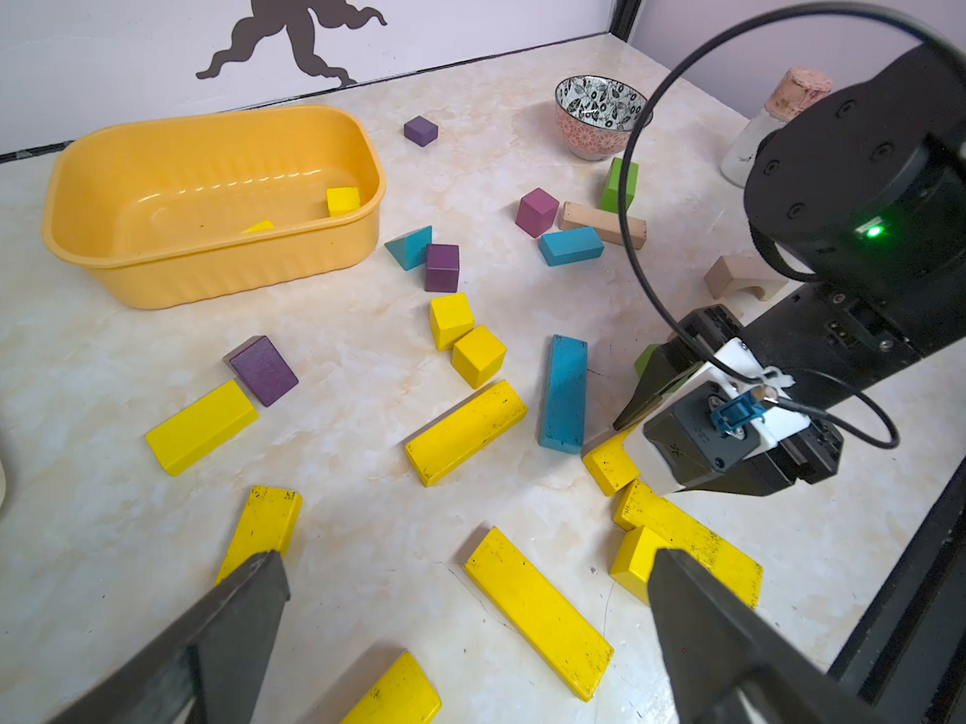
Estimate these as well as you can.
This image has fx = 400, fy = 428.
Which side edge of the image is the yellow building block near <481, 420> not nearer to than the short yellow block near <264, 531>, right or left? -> left
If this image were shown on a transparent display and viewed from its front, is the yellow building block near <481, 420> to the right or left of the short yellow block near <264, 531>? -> right
